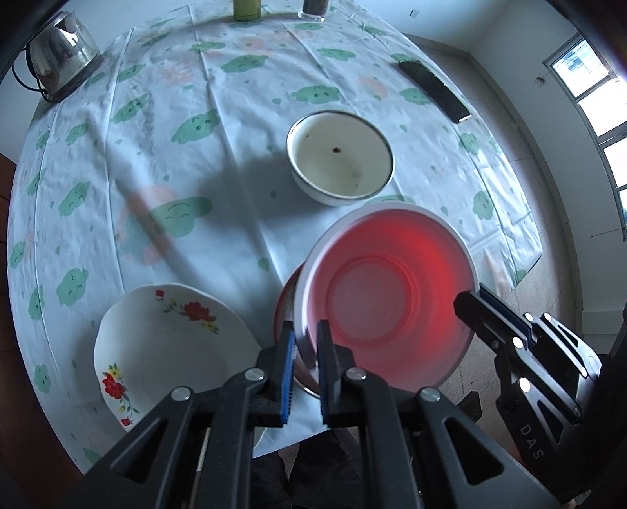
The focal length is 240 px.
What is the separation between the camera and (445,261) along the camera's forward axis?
136mm

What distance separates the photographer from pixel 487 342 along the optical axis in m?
0.100

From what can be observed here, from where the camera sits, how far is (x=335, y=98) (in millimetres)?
269

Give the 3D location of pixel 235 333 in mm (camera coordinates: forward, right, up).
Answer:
(182, -58, -53)

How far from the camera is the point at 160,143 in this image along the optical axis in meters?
0.226

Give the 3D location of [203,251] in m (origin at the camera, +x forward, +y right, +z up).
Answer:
(0.220, -0.102, 0.016)

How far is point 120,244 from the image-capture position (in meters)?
0.208

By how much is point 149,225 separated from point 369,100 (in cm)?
33.0

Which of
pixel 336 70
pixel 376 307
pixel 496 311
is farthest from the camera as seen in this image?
pixel 336 70

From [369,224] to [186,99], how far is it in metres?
0.306

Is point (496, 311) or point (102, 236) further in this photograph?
point (102, 236)

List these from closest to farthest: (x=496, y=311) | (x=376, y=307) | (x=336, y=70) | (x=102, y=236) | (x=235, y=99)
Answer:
1. (x=496, y=311)
2. (x=376, y=307)
3. (x=102, y=236)
4. (x=235, y=99)
5. (x=336, y=70)

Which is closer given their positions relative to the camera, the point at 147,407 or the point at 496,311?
the point at 496,311

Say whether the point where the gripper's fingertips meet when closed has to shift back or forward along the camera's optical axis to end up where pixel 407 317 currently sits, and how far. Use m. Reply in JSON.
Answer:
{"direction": "forward", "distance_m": 0.032}

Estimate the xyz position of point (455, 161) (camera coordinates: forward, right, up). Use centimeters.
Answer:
(28.7, 22.5, 16.2)

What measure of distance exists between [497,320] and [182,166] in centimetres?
31.3

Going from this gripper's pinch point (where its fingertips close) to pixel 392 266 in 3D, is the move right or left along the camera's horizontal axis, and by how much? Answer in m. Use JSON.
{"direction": "right", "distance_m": 0.061}

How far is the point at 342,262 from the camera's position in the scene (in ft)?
0.518

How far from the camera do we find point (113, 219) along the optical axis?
0.209 meters

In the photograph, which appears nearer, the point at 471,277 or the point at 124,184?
the point at 471,277

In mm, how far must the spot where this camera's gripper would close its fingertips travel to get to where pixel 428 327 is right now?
87

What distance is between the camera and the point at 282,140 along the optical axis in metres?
0.248

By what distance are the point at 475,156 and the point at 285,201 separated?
334mm

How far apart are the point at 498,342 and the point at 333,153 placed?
24.8cm

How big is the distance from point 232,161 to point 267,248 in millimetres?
107

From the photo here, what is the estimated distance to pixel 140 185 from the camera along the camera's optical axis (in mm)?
216

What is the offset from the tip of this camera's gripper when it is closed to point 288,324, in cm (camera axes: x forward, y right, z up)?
(-1.3, -0.9, 0.6)
